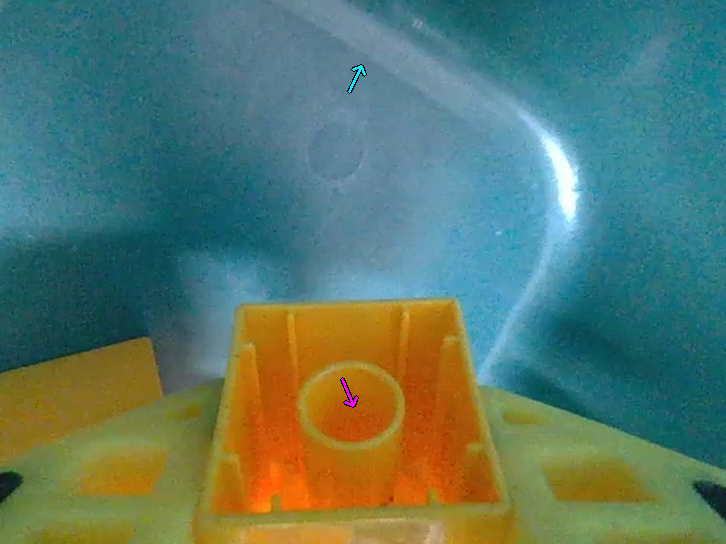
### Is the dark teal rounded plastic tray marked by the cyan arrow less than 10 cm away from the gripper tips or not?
yes

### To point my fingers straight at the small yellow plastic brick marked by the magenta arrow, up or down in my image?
up

